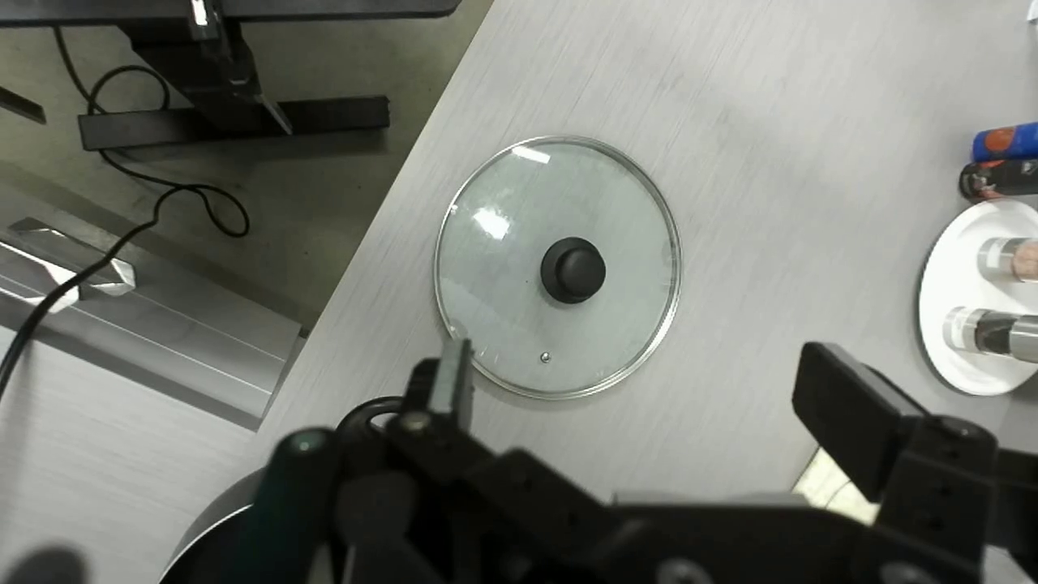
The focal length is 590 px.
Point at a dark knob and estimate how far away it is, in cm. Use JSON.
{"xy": [571, 264], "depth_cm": 53.2}
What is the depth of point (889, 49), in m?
0.65
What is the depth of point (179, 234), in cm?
129.5
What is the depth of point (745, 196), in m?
0.62
